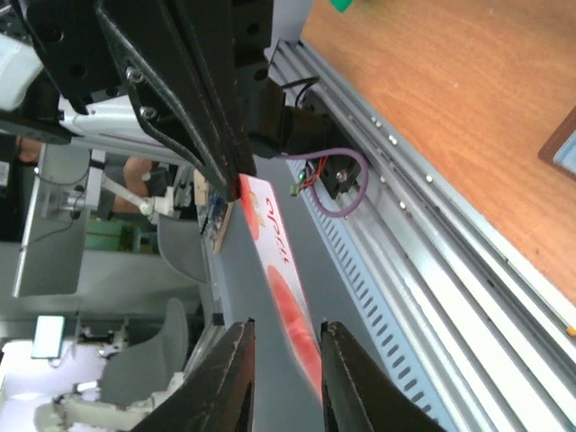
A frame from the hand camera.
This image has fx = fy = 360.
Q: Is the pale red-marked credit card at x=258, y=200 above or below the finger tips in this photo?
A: above
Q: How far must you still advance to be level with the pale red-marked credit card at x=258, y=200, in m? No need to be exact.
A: 0.03m
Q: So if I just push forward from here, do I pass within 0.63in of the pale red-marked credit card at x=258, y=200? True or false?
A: false
